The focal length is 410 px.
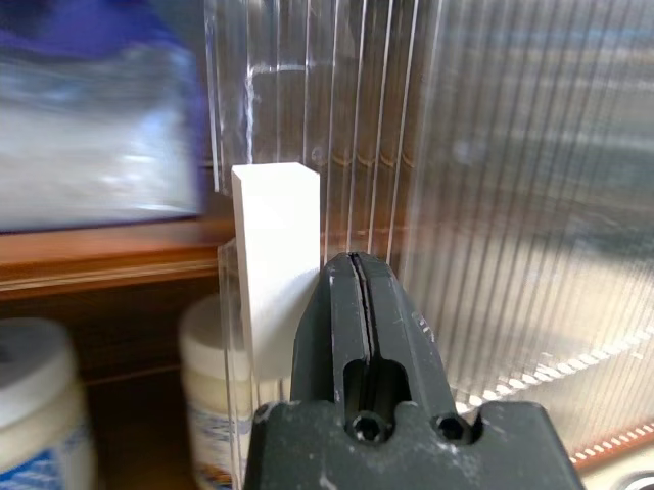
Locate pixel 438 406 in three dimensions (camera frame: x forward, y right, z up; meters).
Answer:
(0.063, 0.017, -0.025)

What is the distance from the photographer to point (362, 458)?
5.3 centimetres

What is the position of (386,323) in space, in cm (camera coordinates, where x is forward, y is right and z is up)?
(7.3, 1.1, -1.4)

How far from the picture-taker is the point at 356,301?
0.260 feet

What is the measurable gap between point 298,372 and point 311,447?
0.64 inches

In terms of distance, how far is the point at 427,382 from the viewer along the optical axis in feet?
0.212

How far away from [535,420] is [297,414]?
0.117ft

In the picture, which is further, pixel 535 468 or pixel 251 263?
pixel 251 263

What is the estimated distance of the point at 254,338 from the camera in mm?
98

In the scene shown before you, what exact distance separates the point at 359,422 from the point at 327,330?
0.019 metres

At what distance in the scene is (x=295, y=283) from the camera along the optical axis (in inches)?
3.76

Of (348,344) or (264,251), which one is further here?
(264,251)

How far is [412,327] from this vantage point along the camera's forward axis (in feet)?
0.244

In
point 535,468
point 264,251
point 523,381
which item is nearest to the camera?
point 535,468

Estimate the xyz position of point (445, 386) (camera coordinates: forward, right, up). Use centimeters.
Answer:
(6.5, 1.9, -2.3)

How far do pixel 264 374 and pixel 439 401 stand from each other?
51mm

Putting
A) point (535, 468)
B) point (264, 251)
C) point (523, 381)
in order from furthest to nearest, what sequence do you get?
1. point (523, 381)
2. point (264, 251)
3. point (535, 468)

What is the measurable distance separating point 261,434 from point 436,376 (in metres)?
0.029

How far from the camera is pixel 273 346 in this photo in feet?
0.326

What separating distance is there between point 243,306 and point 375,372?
44 mm

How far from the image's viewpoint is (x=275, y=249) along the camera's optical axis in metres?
0.092

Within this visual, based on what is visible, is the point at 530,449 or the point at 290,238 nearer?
the point at 530,449

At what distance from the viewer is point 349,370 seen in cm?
6.6
